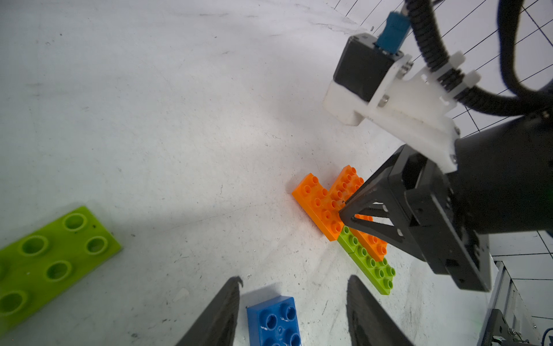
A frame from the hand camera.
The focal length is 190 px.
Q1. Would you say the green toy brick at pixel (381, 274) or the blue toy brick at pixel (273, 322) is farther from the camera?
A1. My answer is the green toy brick.

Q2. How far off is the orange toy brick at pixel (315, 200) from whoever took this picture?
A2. 192mm.

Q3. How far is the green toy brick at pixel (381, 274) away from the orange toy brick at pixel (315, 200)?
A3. Roughly 113mm in a straight line.

